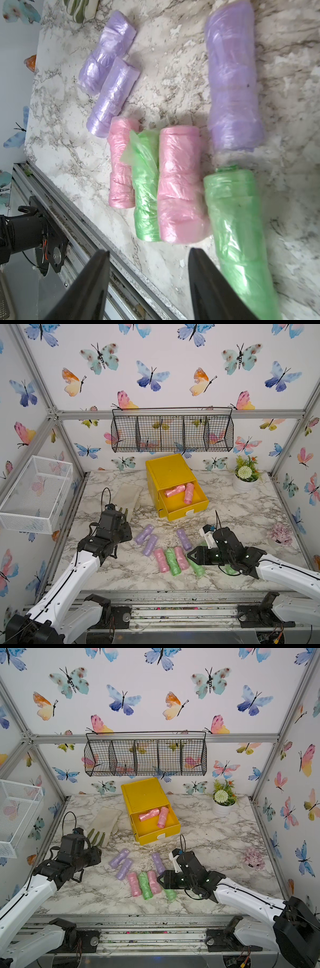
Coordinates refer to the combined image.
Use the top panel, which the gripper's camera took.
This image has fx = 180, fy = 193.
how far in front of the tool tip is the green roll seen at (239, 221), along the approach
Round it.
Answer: 3 cm
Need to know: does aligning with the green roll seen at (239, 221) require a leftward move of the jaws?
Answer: nope
